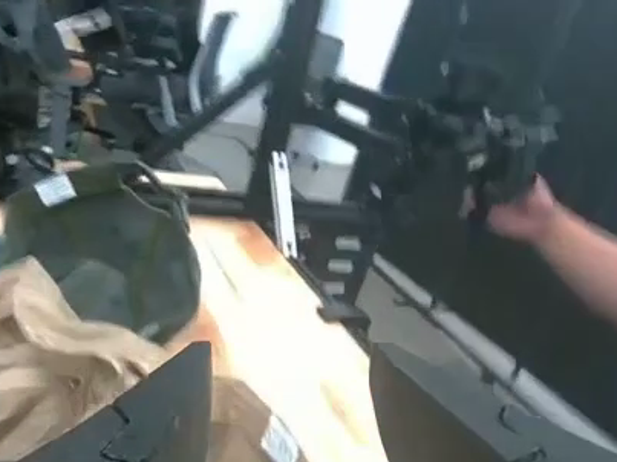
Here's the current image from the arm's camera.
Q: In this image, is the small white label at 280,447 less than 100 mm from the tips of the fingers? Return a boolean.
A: false
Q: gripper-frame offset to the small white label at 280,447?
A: 7 mm right; 131 mm down; 137 mm forward
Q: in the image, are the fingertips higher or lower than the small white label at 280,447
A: higher
